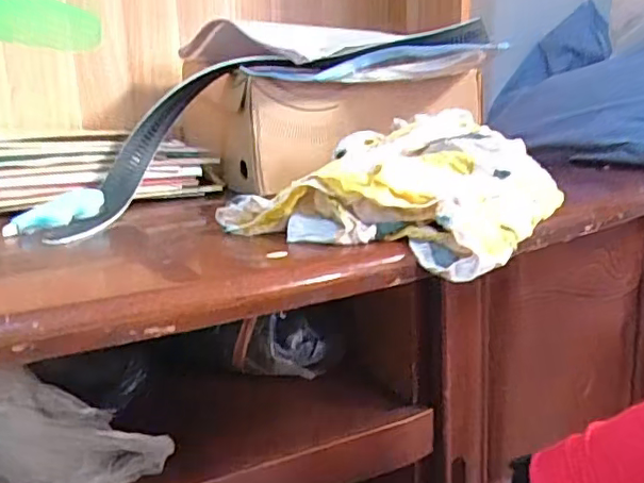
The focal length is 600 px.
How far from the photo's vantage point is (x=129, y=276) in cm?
67.8

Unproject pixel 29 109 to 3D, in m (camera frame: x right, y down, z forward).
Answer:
(-0.405, -0.184, 0.834)

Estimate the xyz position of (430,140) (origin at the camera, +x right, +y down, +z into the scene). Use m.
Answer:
(0.108, -0.100, 0.598)

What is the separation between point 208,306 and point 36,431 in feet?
0.826

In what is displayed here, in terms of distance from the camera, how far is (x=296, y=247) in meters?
0.455

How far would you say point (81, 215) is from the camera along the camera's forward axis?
0.576m

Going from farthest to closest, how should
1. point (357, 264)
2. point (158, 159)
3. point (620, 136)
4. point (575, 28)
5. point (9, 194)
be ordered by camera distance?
point (575, 28) > point (620, 136) > point (158, 159) > point (9, 194) > point (357, 264)

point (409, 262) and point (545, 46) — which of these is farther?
point (545, 46)

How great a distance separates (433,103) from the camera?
80.1 cm

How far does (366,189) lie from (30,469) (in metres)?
0.365

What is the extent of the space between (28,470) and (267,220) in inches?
11.46

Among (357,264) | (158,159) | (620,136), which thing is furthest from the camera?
(620,136)

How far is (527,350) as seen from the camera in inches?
26.29

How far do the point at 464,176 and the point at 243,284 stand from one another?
22.8 centimetres

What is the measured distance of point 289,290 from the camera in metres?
0.392

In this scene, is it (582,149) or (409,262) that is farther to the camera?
(582,149)

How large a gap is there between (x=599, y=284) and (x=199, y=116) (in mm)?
499

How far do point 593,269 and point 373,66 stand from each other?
0.339m

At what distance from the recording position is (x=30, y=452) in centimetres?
50.4

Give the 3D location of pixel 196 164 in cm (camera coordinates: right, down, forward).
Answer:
(-15.3, -9.4, 73.2)

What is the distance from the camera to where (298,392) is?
68.8cm

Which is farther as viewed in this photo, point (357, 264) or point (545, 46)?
point (545, 46)

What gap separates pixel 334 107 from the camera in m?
0.720
